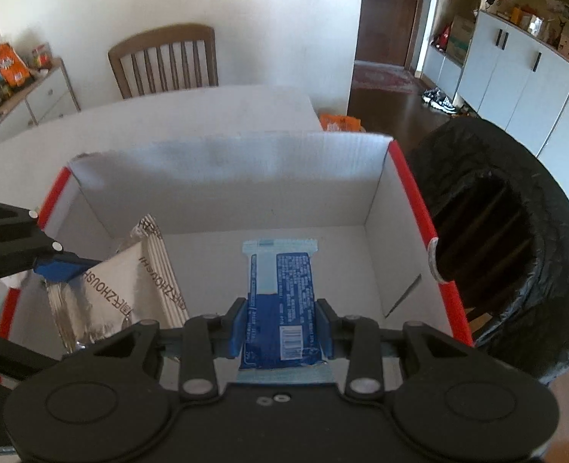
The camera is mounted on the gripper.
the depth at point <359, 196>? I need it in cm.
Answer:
24.4 centimeters.
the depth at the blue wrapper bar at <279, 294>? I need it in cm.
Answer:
14.9 centimeters.
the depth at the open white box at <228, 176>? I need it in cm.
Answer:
22.2 centimeters.
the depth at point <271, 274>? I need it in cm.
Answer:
15.8 centimeters.
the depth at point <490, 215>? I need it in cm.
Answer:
44.2 centimeters.
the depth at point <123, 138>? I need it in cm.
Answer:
39.0 centimeters.
